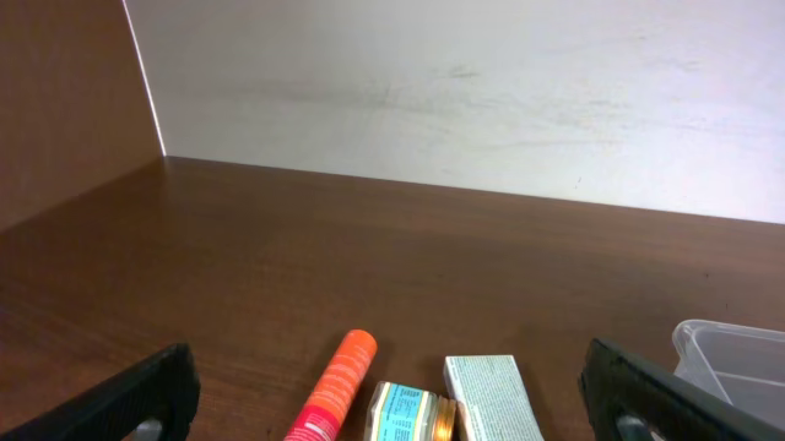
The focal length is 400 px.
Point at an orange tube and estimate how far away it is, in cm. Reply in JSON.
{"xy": [323, 415], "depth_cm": 24.4}
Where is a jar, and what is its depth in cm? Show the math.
Position in the image: (410, 414)
Endpoints: (368, 409), (454, 423)
Size in pixels = sqrt((454 - 368)^2 + (423 - 409)^2) = 87 px
Real size ≈ 5.3 cm
Distance = focal length * real size / size in pixels = 400 * 5.3 / 87 = 24.4 cm
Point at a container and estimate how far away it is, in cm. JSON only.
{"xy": [731, 354], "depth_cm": 27.7}
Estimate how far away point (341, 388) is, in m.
0.264
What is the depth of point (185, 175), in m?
0.646
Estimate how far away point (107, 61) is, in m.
0.594
